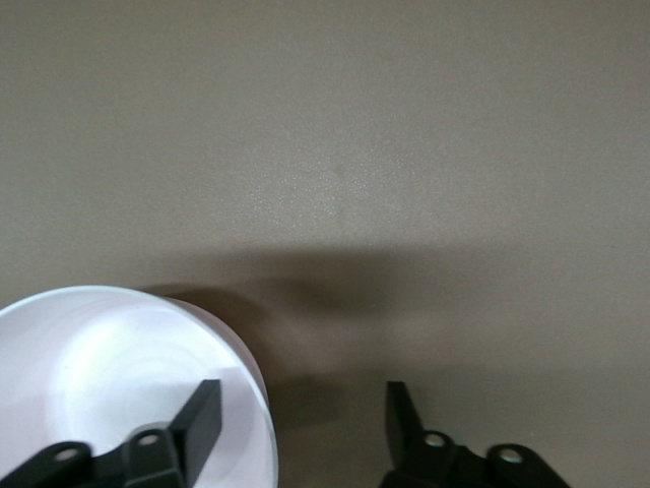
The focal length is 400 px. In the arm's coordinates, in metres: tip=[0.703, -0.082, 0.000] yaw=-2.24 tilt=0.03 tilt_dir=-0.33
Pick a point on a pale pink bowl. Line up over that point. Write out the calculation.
Pale pink bowl: at (113, 371)
Going straight down, the gripper lands at: (305, 388)
Offset right in the picture ≈ -0.084 m
Offset up in the picture ≈ 0.008 m
Picture right, in the arm's axes = (cos(yaw), sin(yaw)) = (cos(-2.24), sin(-2.24)) = (-0.620, -0.784)
Picture up, in the arm's axes = (-sin(yaw), cos(yaw)) = (0.784, -0.620)
Move = offset right × picture right + offset up × picture up = -0.084 × (-0.620, -0.784) + 0.008 × (0.784, -0.620) = (0.058, 0.061) m
New position = tip + move = (0.703, -0.082) + (0.058, 0.061) = (0.761, -0.021) m
Length of the move = √(0.058² + 0.061²) = 0.084 m
Lined up before the move (within 0.02 m)? 0.084 ≥ 0.02, so no
